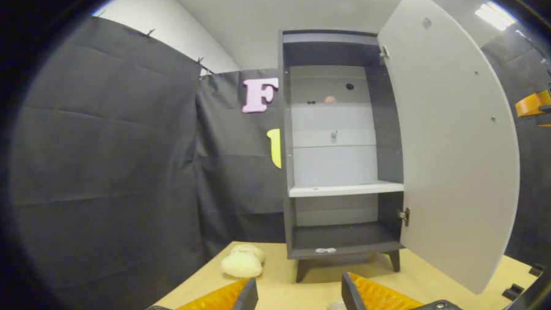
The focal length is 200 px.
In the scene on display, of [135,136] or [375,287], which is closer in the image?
[375,287]

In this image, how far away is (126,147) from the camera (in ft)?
3.02

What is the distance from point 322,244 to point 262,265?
0.30m

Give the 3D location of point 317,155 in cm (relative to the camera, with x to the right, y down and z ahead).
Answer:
(18.7, 0.1, 86.1)

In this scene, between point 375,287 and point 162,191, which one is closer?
point 375,287

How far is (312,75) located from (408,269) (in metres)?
1.05

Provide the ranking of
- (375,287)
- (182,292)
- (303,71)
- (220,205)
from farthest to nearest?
(220,205) → (303,71) → (182,292) → (375,287)

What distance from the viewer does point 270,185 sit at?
1.24 meters

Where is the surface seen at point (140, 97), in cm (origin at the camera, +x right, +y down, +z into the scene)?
(-90.5, -46.3, 103.5)

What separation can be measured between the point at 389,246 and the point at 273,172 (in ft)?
2.89

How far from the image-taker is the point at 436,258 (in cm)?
26.9

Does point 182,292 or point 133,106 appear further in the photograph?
point 133,106

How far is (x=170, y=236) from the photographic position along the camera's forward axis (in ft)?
3.33

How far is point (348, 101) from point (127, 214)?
1363 mm

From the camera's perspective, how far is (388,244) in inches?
18.90

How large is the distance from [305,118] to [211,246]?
1107mm

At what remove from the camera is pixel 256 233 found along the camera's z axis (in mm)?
1185

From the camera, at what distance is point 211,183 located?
1.24 m

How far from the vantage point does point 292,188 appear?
26.02 inches

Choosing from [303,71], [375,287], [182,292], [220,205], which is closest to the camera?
[375,287]

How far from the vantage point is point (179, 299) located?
0.40 meters

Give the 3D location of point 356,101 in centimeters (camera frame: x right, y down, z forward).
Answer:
(38.0, -30.4, 85.4)

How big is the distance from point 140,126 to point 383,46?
136.2cm
